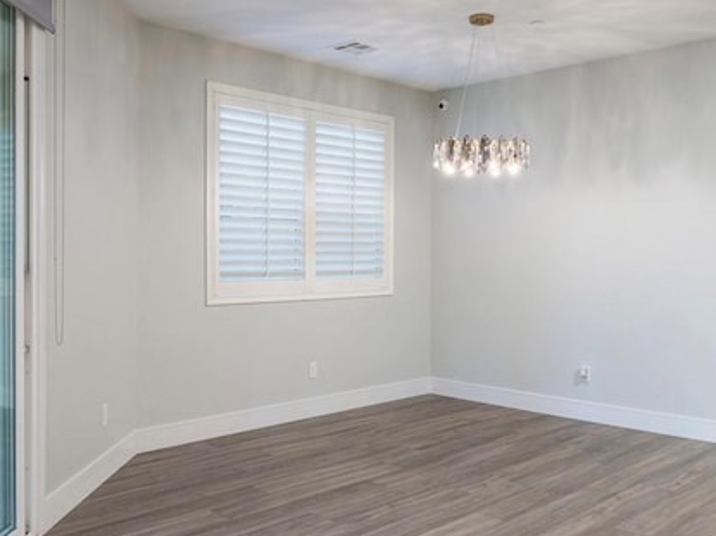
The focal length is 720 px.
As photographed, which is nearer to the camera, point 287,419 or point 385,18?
point 385,18

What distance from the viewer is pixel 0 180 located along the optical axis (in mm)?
3208

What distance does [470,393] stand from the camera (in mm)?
6666

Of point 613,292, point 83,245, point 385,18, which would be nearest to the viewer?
point 83,245

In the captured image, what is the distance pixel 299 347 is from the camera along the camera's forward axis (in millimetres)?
5903

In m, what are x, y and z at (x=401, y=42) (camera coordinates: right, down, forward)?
(0.32, -1.65, 5.29)

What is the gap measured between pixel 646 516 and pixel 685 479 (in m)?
0.75

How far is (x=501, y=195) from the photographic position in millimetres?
6444

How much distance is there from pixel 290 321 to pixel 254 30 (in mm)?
2229

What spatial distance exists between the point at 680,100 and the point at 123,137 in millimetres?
3926

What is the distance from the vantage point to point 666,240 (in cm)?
533

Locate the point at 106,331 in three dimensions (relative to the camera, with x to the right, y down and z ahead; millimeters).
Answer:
(-1480, 377, 4299)

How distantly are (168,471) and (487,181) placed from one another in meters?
3.73

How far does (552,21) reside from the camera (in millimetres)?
4739

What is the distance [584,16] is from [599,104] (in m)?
1.24

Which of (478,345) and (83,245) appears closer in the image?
(83,245)

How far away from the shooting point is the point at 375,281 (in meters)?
6.53

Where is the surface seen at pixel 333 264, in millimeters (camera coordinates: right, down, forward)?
(-204, -28, 6193)

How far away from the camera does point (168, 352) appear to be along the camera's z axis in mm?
5088

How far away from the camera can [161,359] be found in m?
5.04

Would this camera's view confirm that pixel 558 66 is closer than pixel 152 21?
No

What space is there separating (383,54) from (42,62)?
2828 millimetres

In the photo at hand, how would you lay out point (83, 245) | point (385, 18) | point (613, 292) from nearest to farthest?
1. point (83, 245)
2. point (385, 18)
3. point (613, 292)
